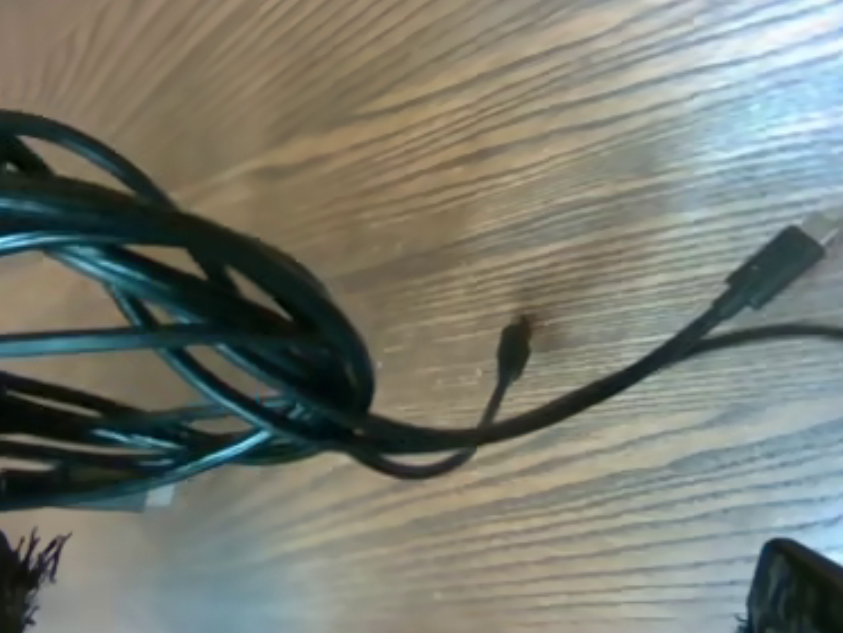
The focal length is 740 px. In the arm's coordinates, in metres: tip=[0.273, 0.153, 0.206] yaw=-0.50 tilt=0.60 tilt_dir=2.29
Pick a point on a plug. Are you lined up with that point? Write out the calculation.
Plug: at (785, 258)
Going straight down, the gripper lands at: (715, 286)
Offset right in the image ≈ 0.021 m
Offset up in the image ≈ 0.013 m
Image right, in the arm's axes = (cos(yaw), sin(yaw)) = (cos(-0.50), sin(-0.50)) = (0.878, -0.479)
Image up, in the arm's axes = (-sin(yaw), cos(yaw)) = (0.479, 0.878)
Move = offset right · image right + offset up · image up = 0.021 · (0.878, -0.479) + 0.013 · (0.479, 0.878) = (0.025, 0.001) m
New position = tip + move = (0.273, 0.153) + (0.025, 0.001) = (0.298, 0.154) m
Length of the move = √(0.025² + 0.001²) = 0.025 m
Lined up (within 0.02 m)? 0.025 ≥ 0.02, so no
